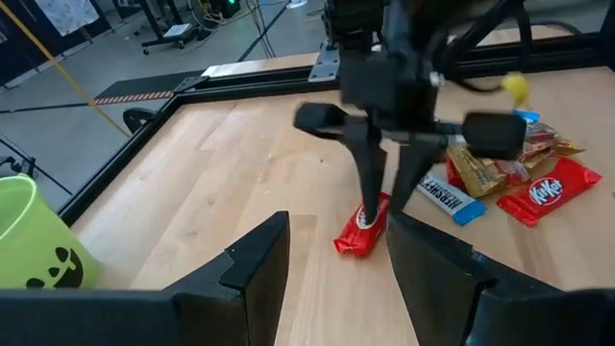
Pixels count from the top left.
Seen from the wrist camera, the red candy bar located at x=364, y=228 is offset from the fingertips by 4.2 centimetres right.
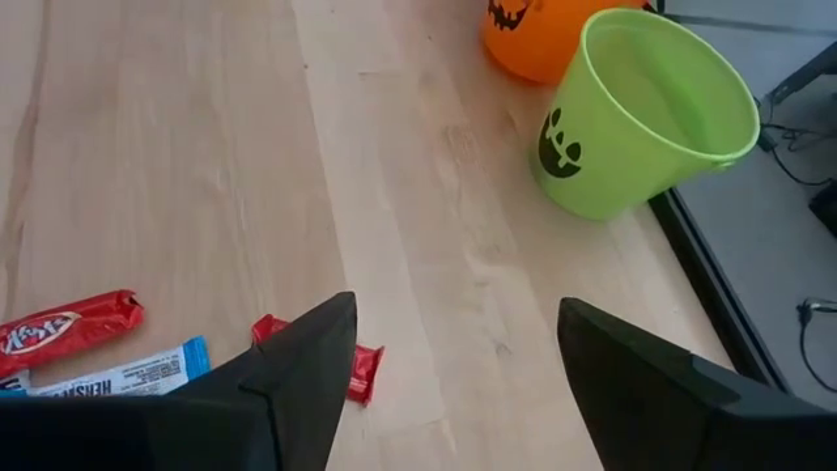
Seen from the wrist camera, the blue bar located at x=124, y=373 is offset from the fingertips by 17.2 centimetres left.
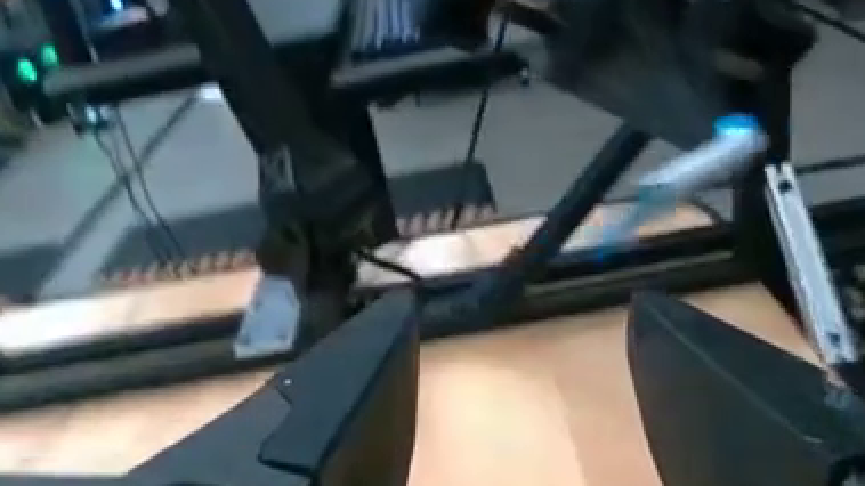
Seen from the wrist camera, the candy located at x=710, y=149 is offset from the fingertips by 7.6 centimetres right.
